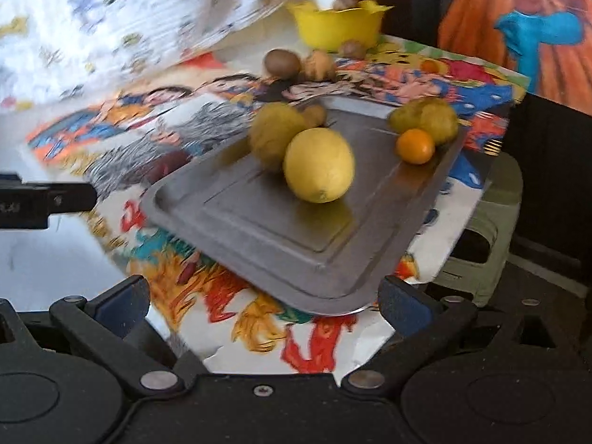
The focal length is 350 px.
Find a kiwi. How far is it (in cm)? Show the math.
Location: (282, 64)
Opposite edges: (263, 64), (301, 64)
Apparent size = 301 - 263 = 38 px
Real size ≈ 6.0 cm
Depth = focal length × real size / apparent size = 350 × 6.0 / 38 = 55.3 cm
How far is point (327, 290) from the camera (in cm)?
20.6
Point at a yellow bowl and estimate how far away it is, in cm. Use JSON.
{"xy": [324, 30], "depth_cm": 61.9}
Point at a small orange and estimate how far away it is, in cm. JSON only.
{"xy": [415, 147], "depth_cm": 29.7}
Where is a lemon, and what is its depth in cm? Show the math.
Location: (318, 164)
Opposite edges: (283, 165), (354, 165)
Apparent size = 354 - 283 = 71 px
Real size ≈ 5.3 cm
Depth = focal length × real size / apparent size = 350 × 5.3 / 71 = 26.1 cm
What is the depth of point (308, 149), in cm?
25.8
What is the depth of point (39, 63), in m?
0.39
